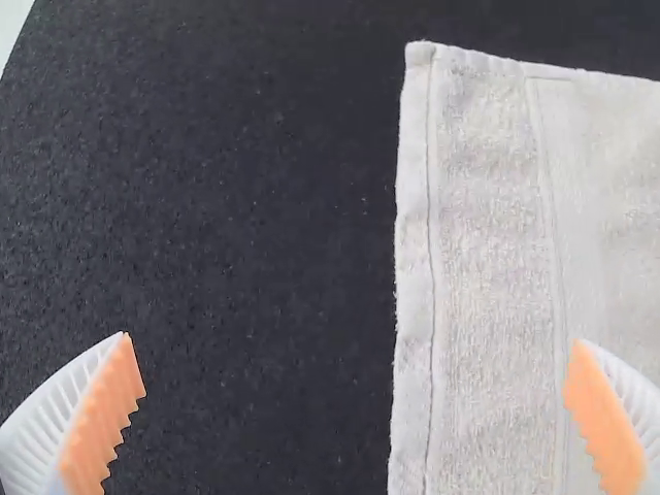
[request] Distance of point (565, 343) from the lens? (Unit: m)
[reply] Roughly 0.213 metres.
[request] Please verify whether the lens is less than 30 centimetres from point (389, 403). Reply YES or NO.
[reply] YES.
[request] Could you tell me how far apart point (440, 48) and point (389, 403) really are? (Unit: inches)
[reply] Roughly 6.6 inches.
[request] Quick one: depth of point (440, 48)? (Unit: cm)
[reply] Roughly 25.9 centimetres.
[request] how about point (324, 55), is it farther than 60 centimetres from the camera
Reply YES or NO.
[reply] NO.
